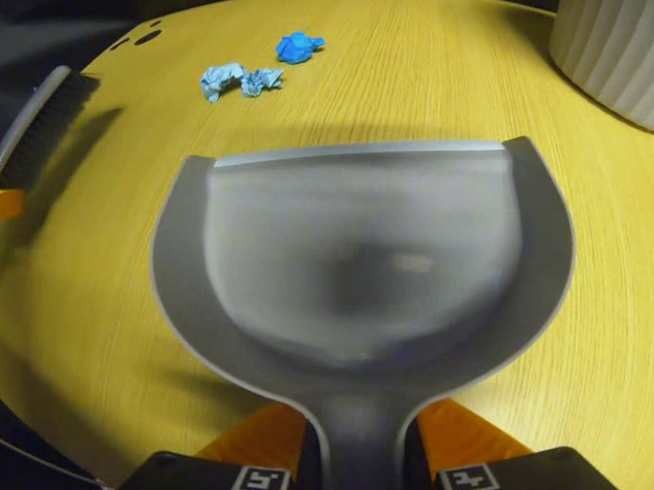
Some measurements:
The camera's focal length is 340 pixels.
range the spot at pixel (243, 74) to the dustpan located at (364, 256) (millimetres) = 205
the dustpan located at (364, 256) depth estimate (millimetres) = 166
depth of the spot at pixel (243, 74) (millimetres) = 238
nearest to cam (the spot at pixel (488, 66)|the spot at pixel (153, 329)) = spot at pixel (153, 329)
